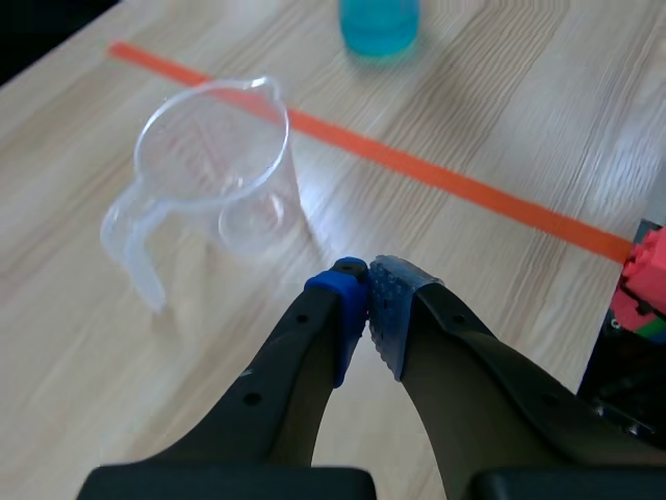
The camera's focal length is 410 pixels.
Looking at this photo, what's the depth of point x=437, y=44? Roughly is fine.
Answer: 39 centimetres
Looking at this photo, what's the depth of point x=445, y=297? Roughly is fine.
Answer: 10 centimetres
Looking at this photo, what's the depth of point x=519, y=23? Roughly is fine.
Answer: 39 centimetres
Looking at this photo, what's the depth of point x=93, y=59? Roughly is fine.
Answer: 43 centimetres
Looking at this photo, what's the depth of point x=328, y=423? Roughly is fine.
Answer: 23 centimetres
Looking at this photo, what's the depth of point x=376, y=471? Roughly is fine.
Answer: 22 centimetres
